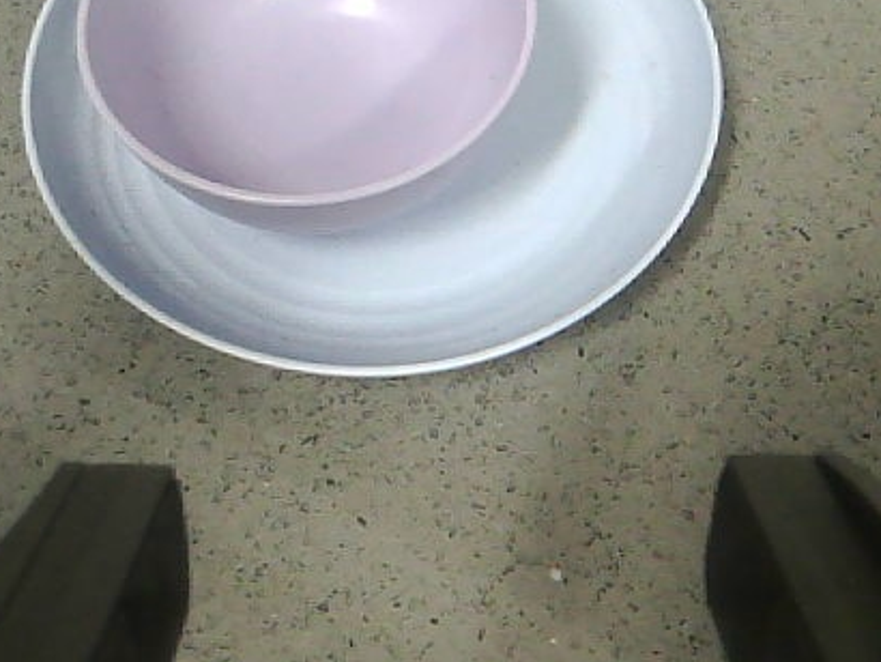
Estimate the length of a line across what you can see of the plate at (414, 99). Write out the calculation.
Physical size ≈ 22.1 cm
Edges: (24, 99), (720, 99)
Size in the image = 720 − 24 = 696 px
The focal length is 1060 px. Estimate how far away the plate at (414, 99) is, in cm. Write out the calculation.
Distance = focal length × physical size / size in the image = 1060 × 22.1 / 696 = 33.7 cm
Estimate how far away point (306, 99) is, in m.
0.363
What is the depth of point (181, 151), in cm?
33.7
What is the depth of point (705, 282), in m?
0.341
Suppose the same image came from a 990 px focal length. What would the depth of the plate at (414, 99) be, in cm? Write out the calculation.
Distance = focal length × physical size / size in the image = 990 × 22.1 / 696 = 31.4 cm
